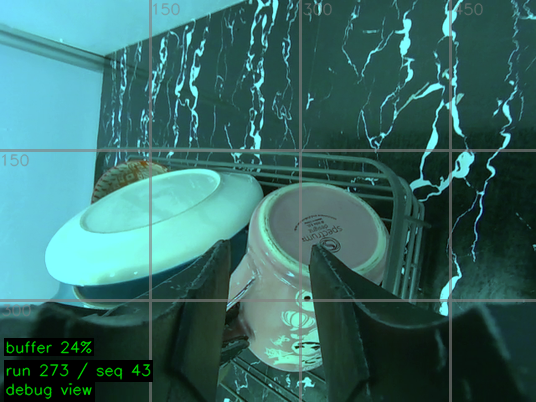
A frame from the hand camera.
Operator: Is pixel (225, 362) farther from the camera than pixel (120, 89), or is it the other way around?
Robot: pixel (120, 89)
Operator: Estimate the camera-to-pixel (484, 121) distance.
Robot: 0.230 m
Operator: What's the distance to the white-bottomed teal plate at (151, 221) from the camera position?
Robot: 0.275 m
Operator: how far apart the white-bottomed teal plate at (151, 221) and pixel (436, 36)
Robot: 0.273 m
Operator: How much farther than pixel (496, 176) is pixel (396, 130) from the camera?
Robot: 0.049 m
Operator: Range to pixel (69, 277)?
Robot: 0.240 m
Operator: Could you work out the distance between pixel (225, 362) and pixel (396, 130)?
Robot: 0.223 m
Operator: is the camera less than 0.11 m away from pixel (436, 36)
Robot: no
